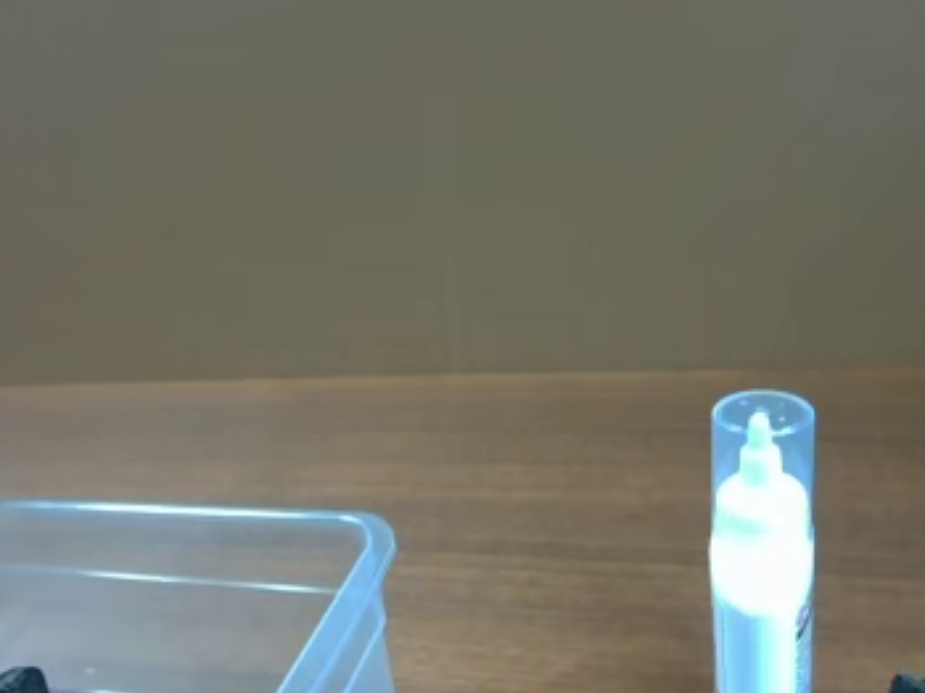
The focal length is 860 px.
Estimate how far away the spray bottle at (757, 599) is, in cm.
25.1
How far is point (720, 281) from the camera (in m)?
0.60
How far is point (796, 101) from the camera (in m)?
0.53
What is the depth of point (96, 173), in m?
0.67
